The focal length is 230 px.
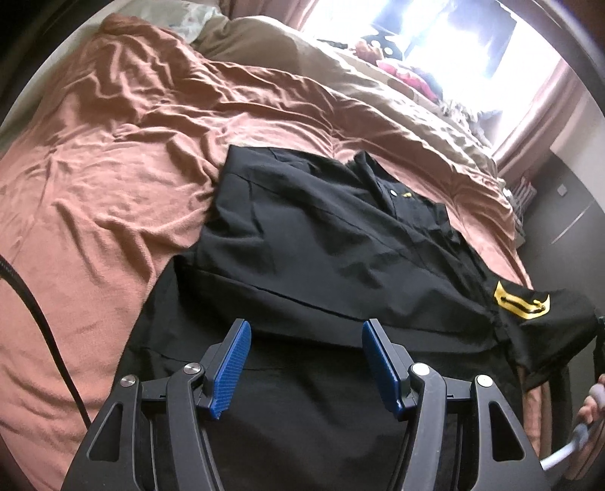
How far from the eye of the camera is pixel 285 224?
23.8 cm

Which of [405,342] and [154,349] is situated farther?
[405,342]

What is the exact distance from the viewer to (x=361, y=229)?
279mm

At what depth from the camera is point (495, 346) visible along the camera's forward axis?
0.259m

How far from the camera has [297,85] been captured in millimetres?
482

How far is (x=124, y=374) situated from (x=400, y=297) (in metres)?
0.271

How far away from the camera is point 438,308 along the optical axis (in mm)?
254

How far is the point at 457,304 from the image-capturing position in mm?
266

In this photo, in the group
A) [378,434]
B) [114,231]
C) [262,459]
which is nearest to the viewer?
[262,459]

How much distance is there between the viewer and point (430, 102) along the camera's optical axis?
41.13 inches

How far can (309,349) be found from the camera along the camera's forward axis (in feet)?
0.600

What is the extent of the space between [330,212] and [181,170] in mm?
201

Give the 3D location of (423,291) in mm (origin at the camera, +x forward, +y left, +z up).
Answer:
(265, -152, -37)

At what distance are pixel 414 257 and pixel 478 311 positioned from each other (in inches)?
5.39

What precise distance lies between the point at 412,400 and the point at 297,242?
18.8 cm

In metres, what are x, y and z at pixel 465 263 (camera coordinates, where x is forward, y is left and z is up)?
(0.369, -0.311, -0.002)

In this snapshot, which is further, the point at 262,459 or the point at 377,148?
the point at 377,148

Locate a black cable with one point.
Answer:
(45, 332)

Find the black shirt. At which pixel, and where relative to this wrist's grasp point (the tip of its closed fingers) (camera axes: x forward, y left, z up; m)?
[321, 234], offset (0.122, -0.021, 0.065)

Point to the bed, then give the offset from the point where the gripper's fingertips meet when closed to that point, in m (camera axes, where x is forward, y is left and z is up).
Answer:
(114, 170), offset (0.086, 0.253, 0.158)
